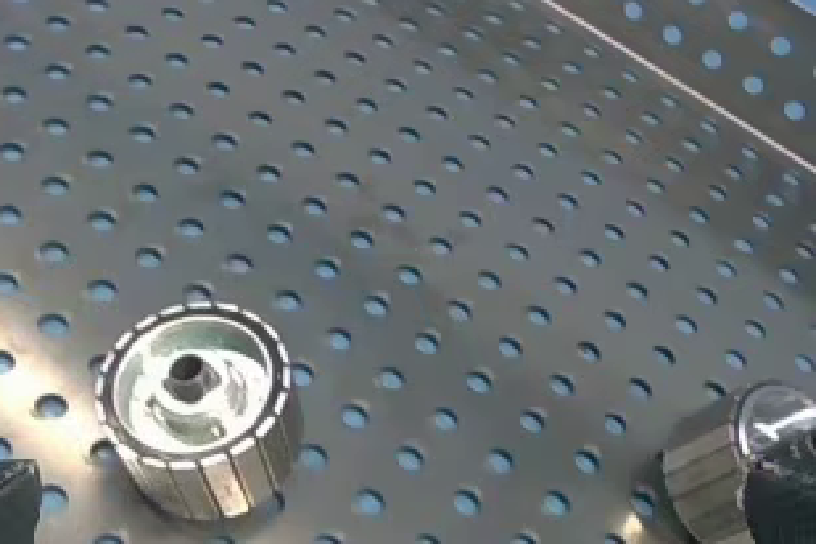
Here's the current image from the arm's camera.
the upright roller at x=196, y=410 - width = 4 cm
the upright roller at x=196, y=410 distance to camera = 20 cm
